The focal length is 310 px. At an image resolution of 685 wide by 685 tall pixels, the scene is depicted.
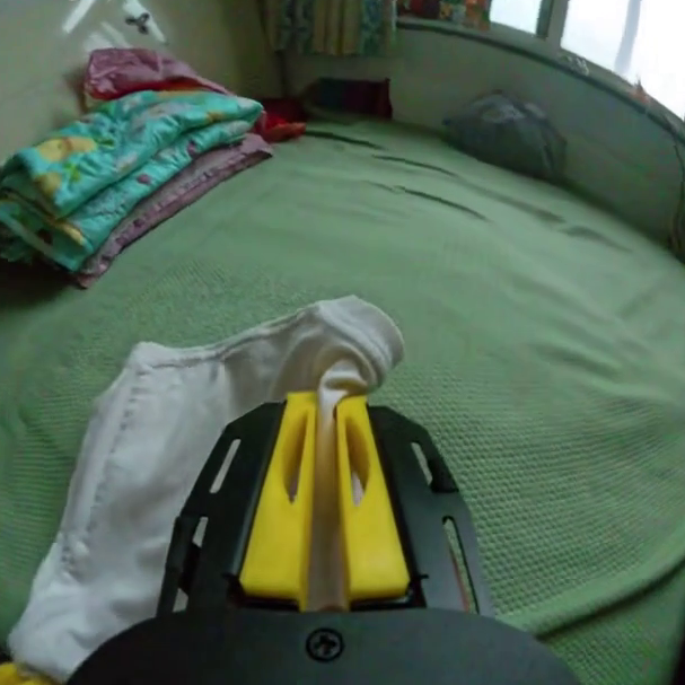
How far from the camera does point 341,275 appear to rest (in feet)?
1.242

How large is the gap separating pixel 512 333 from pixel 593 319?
0.587 feet

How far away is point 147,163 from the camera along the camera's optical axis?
435mm

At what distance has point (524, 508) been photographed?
0.673 feet

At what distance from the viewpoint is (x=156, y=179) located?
17.42 inches

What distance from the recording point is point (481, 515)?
201 mm

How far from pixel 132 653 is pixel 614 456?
1.282 ft

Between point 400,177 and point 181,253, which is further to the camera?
point 400,177

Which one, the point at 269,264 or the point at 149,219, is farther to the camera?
the point at 149,219

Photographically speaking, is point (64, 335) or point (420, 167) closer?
point (64, 335)

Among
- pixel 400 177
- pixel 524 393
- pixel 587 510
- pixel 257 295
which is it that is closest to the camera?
pixel 587 510

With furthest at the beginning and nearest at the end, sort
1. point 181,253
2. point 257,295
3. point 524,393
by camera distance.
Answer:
point 181,253 → point 257,295 → point 524,393

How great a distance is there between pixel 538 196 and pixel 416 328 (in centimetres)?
72.1

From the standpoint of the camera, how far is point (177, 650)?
0.105 ft

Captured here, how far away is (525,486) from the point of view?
217mm

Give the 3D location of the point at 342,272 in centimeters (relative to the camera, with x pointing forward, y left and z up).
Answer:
(38.4, 0.0, 8.5)

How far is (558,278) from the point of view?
0.446 meters

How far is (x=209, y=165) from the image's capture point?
1.853ft

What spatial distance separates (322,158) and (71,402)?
714 mm

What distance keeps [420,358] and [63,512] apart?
34.8 centimetres

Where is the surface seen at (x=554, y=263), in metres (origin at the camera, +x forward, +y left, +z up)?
(0.479, -0.363, 0.151)

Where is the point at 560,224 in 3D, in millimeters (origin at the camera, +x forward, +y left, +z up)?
(630, -503, 300)

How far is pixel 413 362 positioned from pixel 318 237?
9.69 inches
